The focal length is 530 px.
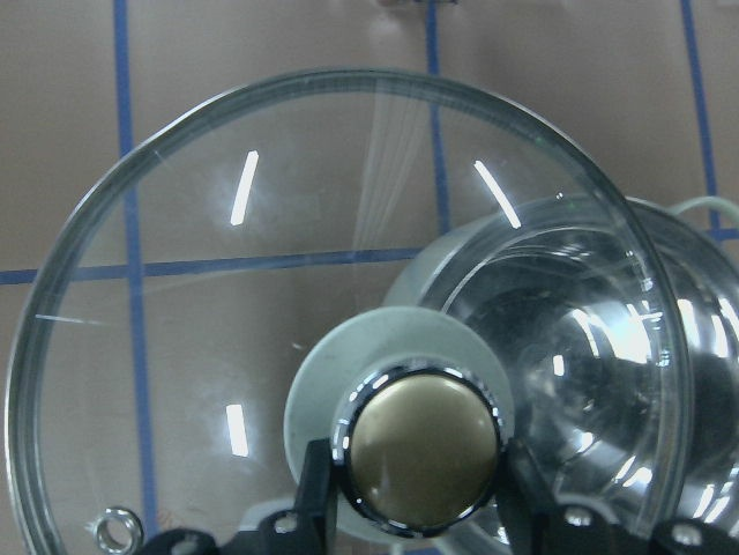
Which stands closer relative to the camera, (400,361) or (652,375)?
(400,361)

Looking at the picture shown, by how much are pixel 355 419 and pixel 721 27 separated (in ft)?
1.737

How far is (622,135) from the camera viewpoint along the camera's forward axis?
457 millimetres

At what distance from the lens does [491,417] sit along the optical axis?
0.137 metres

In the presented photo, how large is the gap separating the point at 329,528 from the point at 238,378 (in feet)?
0.943

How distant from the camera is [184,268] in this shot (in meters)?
0.393

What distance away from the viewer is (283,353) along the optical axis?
40.8 cm

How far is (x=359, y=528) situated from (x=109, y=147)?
0.366 metres

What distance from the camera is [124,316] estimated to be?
0.389m

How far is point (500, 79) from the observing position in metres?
0.448

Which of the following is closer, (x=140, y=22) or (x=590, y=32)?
(x=140, y=22)

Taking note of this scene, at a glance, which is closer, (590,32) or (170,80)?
(170,80)

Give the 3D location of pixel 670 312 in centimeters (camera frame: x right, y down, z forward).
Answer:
(11.8, 1.4, 21.2)

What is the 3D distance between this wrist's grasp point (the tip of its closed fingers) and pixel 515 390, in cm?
9.3

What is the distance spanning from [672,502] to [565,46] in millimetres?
379

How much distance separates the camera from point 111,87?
412mm

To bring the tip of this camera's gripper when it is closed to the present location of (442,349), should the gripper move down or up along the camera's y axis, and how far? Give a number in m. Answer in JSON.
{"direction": "up", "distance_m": 0.036}

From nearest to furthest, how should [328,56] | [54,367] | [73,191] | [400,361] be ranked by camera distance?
[400,361] → [54,367] → [73,191] → [328,56]

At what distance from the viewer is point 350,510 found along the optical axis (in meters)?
0.149

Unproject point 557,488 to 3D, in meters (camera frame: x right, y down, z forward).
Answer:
(0.083, 0.096, 0.242)

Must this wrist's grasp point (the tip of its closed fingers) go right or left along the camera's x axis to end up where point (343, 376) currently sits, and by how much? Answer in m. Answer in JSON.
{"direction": "left", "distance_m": 0.021}

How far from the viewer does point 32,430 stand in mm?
178

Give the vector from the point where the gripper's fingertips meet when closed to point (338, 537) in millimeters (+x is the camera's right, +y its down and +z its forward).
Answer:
(-27, 52, 66)

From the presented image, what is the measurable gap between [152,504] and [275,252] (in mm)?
204

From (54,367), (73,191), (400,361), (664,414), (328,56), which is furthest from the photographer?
(328,56)

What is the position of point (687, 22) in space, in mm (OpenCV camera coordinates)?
(277, -225, 471)

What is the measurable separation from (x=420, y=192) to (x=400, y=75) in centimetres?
20.5
